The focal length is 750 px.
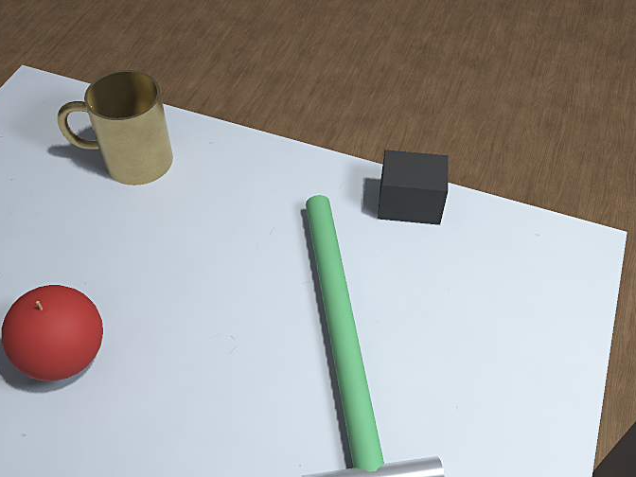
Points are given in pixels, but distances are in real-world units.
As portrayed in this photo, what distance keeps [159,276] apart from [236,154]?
0.175 meters

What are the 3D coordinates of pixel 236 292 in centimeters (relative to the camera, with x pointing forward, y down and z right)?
(71.0, 5.2, -7.8)

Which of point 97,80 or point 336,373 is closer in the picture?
point 336,373

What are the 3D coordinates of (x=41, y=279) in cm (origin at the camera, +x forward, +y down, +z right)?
(71.5, 3.9, -26.5)

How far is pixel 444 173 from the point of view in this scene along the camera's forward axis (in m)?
0.735

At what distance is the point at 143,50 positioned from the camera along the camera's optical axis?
76.69 inches

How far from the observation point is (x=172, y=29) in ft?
6.572

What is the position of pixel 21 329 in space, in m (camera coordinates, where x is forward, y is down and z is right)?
(0.601, 0.073, -0.238)

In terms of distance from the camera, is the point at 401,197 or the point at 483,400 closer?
the point at 483,400

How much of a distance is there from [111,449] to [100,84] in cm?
36.2

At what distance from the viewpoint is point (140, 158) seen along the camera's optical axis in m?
0.762

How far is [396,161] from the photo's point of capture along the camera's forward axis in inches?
29.28

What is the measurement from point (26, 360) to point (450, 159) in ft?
4.201

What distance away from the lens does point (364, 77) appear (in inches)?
74.76

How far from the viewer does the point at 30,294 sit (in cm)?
62.1

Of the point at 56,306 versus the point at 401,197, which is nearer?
the point at 56,306

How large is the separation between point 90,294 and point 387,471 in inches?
12.74

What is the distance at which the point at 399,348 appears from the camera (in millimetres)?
676

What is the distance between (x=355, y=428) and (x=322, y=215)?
22.2cm

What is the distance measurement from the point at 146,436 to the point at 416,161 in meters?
0.363

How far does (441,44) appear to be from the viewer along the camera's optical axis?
1986 millimetres
